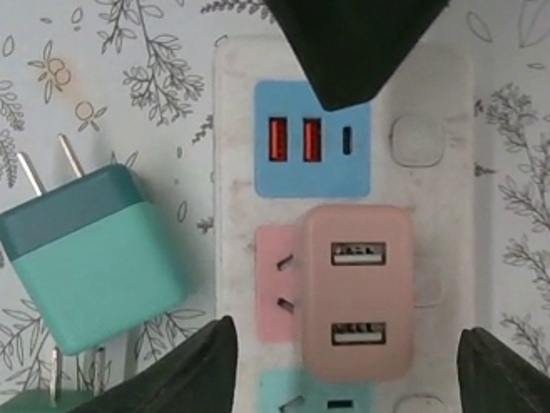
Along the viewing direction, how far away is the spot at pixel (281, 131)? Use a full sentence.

Relative to the camera, the spot at pixel (281, 131) sits at a depth of 0.195 m.

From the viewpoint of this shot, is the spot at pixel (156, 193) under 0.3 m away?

Yes.

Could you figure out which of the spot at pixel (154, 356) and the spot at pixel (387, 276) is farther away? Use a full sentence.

Of the spot at pixel (154, 356) and the spot at pixel (387, 276), the one with the larger depth is the spot at pixel (154, 356).

